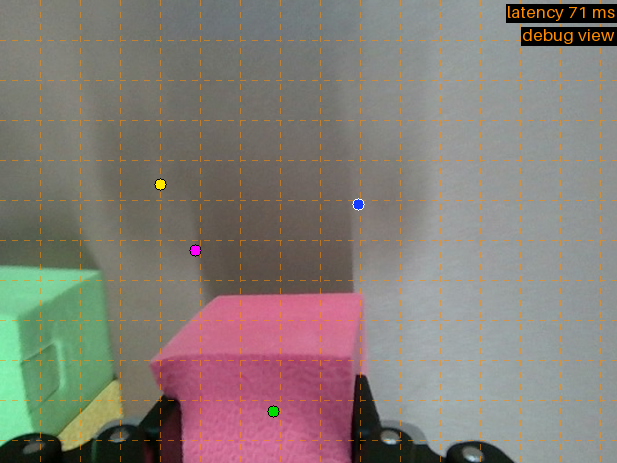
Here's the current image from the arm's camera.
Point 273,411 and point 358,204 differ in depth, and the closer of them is point 273,411.
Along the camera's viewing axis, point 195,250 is 21.1 centimetres out.
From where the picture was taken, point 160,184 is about 20.7 centimetres away.
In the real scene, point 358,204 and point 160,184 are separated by 9.1 centimetres, point to point.
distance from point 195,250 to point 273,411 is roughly 10.9 centimetres
